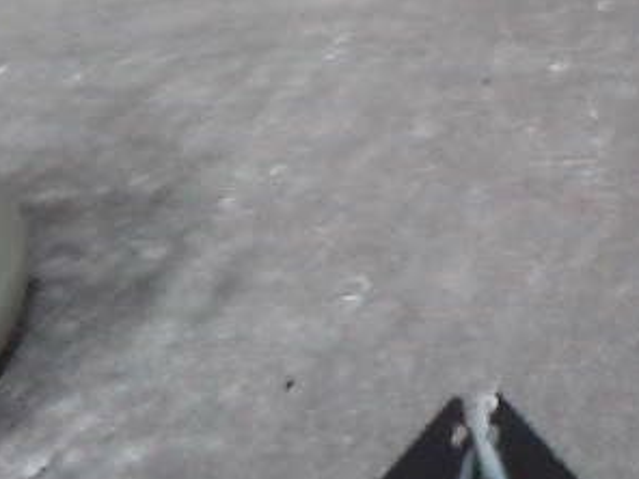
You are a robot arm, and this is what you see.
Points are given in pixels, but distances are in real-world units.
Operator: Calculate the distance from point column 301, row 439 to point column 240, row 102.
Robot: About 0.292 meters apart.
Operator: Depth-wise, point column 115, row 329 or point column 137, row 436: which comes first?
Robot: Point column 137, row 436, I think.
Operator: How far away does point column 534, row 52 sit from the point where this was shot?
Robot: That's 0.528 meters.
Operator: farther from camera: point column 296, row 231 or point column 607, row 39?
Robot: Probably point column 607, row 39.
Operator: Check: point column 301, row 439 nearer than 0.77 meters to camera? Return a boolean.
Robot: True
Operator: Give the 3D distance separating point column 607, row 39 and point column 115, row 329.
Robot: 0.299 meters
